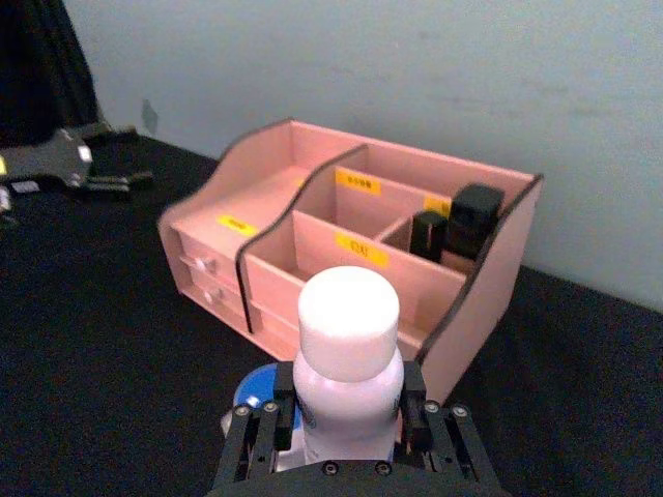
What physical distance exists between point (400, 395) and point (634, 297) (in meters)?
0.381

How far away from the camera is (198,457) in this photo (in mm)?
281

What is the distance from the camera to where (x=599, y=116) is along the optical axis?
354mm

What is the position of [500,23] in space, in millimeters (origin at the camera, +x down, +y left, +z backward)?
(-206, -156, -368)

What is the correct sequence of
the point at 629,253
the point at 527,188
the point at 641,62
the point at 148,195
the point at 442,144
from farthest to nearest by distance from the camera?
the point at 148,195, the point at 442,144, the point at 629,253, the point at 641,62, the point at 527,188

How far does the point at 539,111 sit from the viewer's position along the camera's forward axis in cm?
38.2

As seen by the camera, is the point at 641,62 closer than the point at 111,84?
Yes

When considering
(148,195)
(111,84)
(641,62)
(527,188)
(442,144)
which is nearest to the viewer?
(527,188)

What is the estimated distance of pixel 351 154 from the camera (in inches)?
15.36

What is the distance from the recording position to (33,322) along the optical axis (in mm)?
397

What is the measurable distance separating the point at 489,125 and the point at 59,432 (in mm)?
464

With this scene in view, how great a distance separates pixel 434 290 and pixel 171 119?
27.29 inches

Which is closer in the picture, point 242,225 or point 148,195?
point 242,225

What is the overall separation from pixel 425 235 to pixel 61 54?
944 mm

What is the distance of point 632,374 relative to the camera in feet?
1.061

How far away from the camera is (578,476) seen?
0.260 m

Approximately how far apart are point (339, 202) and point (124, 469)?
0.896 feet

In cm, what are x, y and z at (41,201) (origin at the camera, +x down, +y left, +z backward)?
(-7.3, 44.0, -61.9)

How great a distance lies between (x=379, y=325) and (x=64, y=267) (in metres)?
0.478

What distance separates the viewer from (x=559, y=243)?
427mm

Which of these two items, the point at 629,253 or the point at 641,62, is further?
the point at 629,253

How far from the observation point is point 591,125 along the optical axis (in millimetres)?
361

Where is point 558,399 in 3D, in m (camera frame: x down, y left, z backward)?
(0.114, -0.174, -0.306)
